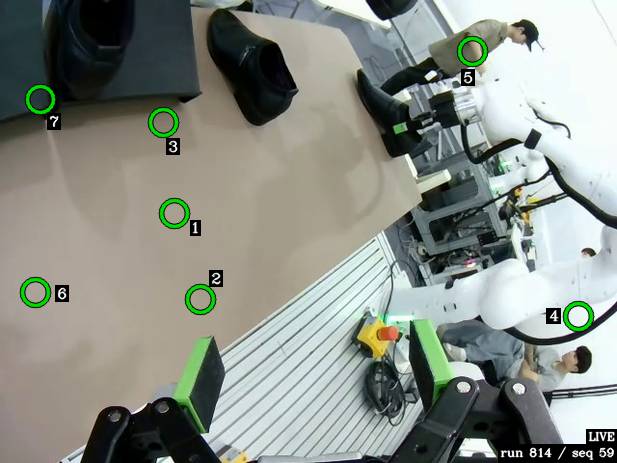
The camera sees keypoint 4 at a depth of 234.0 cm.
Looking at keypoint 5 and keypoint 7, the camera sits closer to keypoint 7.
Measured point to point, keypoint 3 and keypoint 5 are 266.9 cm apart.
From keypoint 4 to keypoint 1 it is 321.0 cm.
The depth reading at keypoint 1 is 46.3 cm.
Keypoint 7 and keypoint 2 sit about 33.3 cm from each other.
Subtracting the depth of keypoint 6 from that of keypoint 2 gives 15.3 cm.
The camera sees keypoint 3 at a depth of 47.9 cm.
